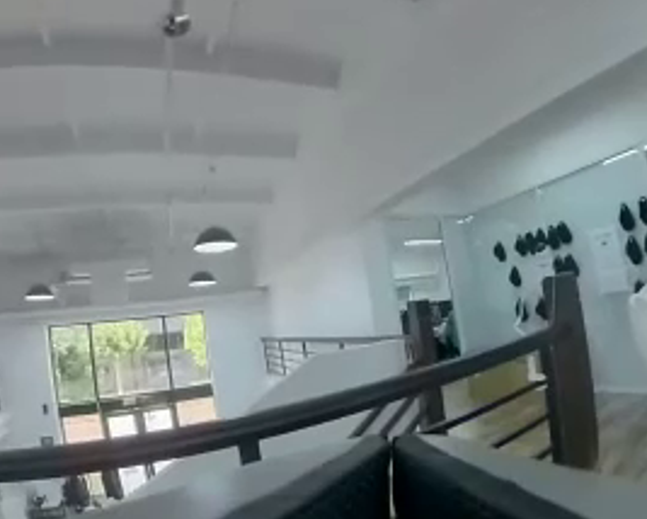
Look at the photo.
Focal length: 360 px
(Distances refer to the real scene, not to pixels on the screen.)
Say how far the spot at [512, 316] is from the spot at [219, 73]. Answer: approx 412 centimetres
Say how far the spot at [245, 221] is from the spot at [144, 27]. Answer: approx 444 centimetres
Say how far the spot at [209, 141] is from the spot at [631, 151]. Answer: approx 470 centimetres
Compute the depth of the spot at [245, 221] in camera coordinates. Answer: Around 695 centimetres.
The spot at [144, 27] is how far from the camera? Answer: 267 centimetres or so.
